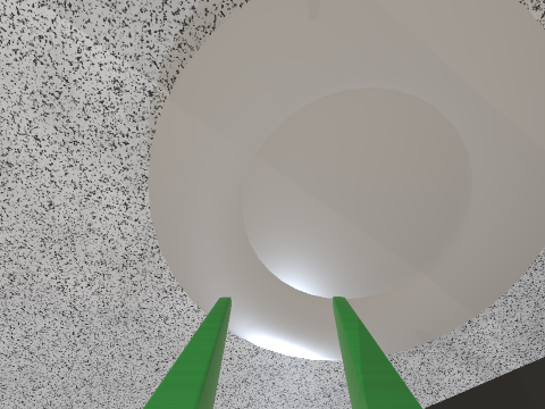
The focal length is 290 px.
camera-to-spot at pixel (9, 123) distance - 0.176 meters
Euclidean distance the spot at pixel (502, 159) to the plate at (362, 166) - 0.086 meters
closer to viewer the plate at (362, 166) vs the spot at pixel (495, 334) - The plate at (362, 166)
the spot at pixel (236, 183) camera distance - 0.186 meters
